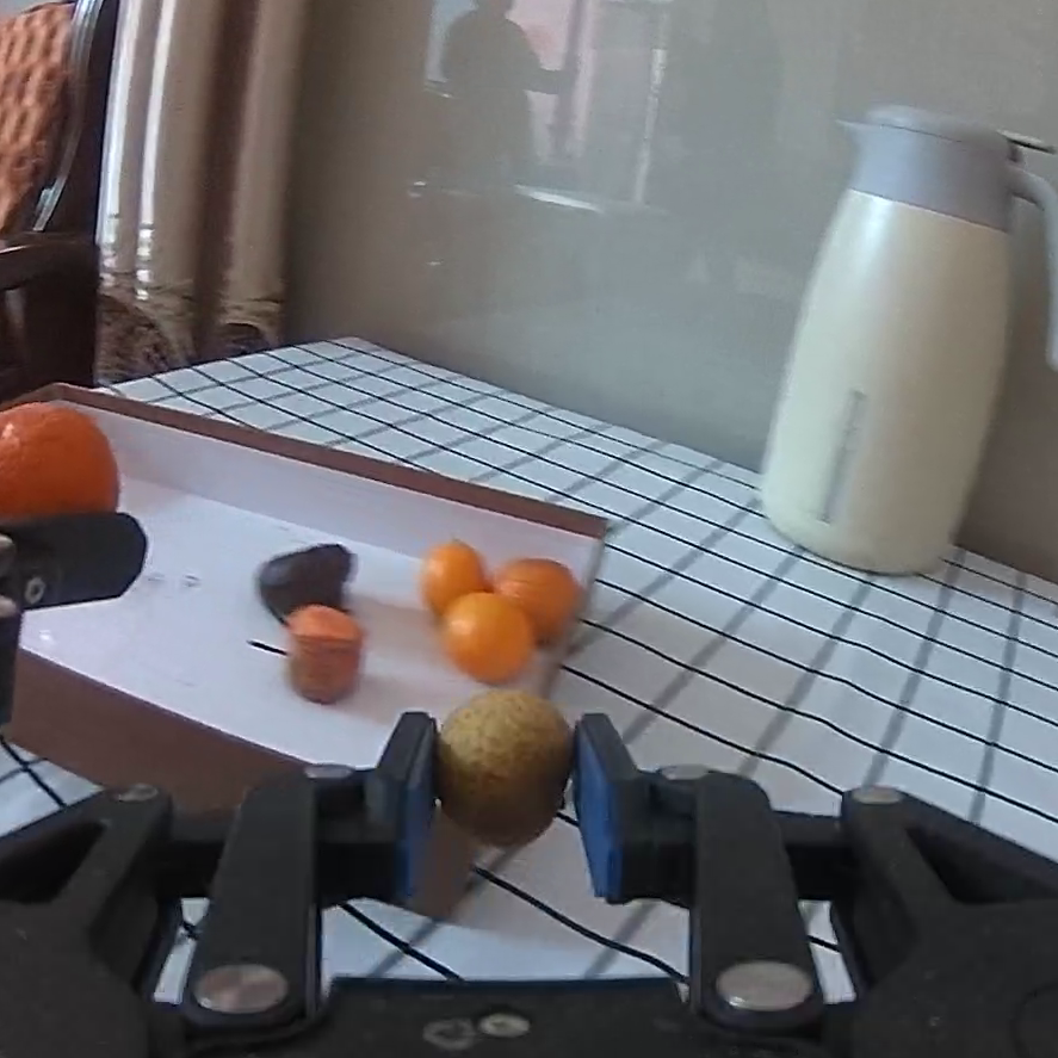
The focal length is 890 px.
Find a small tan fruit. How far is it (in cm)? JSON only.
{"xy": [503, 760], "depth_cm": 13.1}
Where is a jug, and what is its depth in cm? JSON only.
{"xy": [888, 395], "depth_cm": 47.2}
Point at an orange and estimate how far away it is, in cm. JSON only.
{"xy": [33, 459], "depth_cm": 16.9}
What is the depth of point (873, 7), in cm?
52.0
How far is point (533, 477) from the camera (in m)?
0.58
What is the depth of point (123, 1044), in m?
0.05
